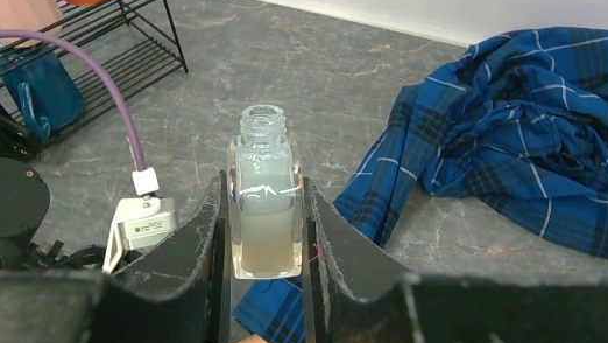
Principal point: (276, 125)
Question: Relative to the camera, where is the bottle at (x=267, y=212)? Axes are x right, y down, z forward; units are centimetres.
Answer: (-0.3, 2.5, 13.0)

